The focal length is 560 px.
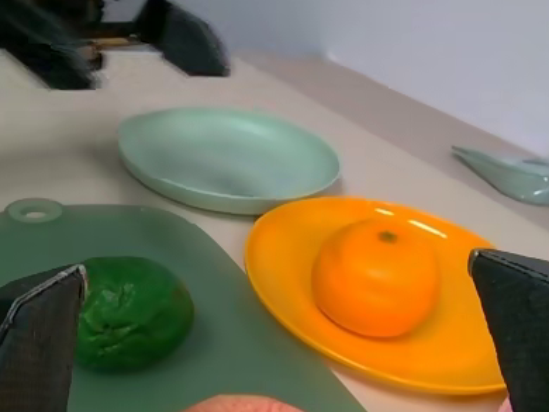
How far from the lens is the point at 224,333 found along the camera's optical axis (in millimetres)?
298

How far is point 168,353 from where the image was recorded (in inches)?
10.51

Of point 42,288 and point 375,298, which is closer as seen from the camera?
point 42,288

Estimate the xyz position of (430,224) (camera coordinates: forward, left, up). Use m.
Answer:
(0.447, -0.121, -0.015)

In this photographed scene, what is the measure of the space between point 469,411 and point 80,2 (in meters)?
0.298

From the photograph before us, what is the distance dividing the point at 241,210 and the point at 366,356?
16.4cm

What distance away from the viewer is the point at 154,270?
26.9cm

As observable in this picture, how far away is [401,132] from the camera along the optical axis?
68.5 centimetres

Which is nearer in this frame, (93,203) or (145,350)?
(145,350)

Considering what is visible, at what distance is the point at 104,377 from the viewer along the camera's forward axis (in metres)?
0.248

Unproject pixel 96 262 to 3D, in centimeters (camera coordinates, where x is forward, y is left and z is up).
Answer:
(26.5, 8.7, -2.8)

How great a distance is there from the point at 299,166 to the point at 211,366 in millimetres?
286

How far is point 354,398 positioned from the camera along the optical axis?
275mm

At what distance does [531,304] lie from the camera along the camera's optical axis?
0.278 ft

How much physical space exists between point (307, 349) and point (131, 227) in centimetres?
15.6

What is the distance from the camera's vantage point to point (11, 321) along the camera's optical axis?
0.221 ft

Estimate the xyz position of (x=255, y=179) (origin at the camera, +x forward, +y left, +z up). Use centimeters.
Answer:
(49.2, 1.7, 2.3)

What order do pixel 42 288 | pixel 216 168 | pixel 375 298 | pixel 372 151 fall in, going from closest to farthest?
pixel 42 288 → pixel 375 298 → pixel 216 168 → pixel 372 151

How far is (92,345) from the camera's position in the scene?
247 millimetres

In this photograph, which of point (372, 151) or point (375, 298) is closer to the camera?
point (375, 298)

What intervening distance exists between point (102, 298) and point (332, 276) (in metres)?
0.133

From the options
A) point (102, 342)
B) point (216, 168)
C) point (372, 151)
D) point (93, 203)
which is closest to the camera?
point (102, 342)

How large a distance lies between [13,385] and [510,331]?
0.074 meters
